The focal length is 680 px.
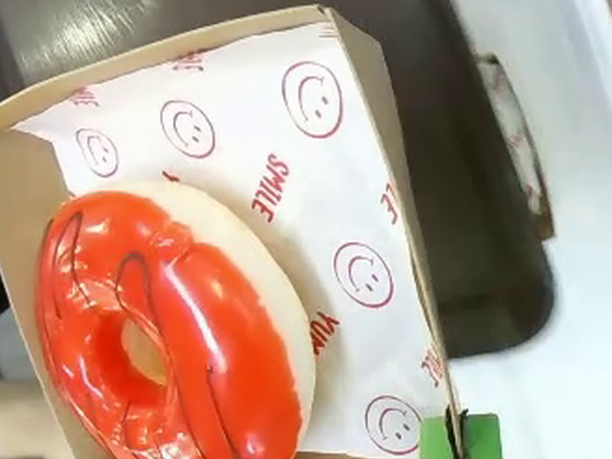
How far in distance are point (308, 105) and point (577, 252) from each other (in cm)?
34.6

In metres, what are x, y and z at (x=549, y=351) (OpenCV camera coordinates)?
(0.188, 0.095, 0.494)

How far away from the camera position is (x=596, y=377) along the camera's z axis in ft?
1.58

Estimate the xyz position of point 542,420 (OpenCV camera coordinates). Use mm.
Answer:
(194, 160, 523)

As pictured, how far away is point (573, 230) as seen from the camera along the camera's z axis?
449 millimetres

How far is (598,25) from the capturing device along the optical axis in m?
0.37

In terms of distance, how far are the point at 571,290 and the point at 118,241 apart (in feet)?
1.23

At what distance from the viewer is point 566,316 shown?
0.47 metres

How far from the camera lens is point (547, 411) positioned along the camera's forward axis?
0.52 m

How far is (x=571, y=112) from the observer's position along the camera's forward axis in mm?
416

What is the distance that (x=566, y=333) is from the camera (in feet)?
1.57

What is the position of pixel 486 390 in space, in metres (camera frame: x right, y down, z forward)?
(0.149, 0.135, 0.539)

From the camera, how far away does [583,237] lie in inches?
17.56

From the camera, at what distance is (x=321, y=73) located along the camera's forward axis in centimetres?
16.2
